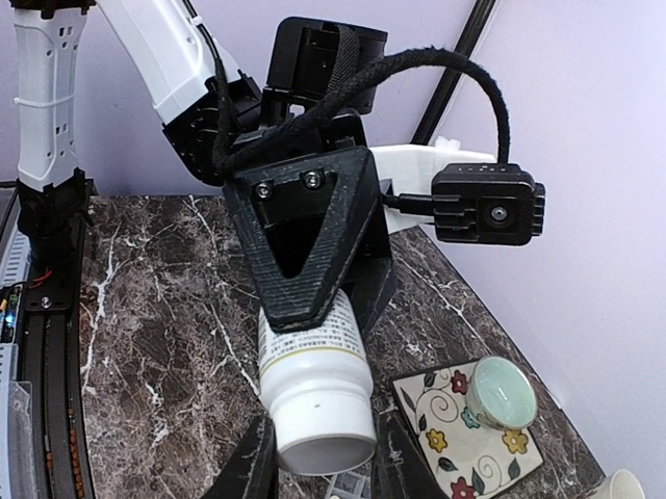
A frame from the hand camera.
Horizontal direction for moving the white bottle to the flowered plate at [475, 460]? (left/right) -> right
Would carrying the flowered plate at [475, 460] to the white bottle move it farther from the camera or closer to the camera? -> closer
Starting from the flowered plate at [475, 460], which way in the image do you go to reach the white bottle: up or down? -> up
